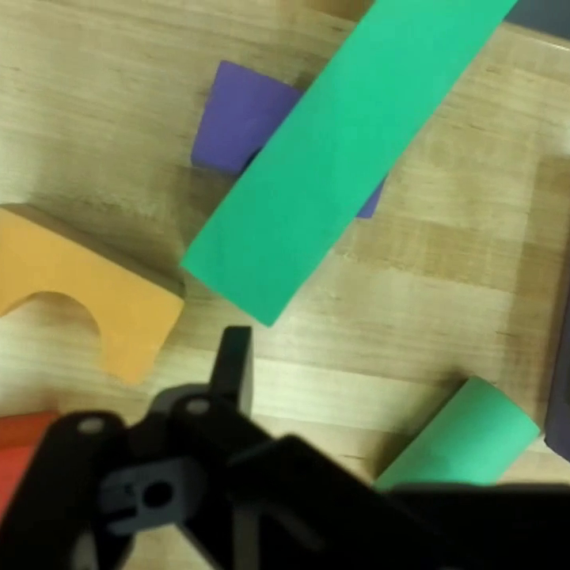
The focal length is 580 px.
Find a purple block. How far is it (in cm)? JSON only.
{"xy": [243, 119], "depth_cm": 21.5}
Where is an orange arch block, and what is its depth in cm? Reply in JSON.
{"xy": [70, 265], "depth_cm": 21.0}
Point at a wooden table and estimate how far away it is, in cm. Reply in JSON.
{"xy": [457, 260], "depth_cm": 28.1}
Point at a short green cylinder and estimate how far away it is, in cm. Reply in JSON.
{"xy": [464, 443], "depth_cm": 25.7}
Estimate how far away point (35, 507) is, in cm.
8.6
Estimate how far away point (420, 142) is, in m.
0.269
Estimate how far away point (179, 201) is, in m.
0.251
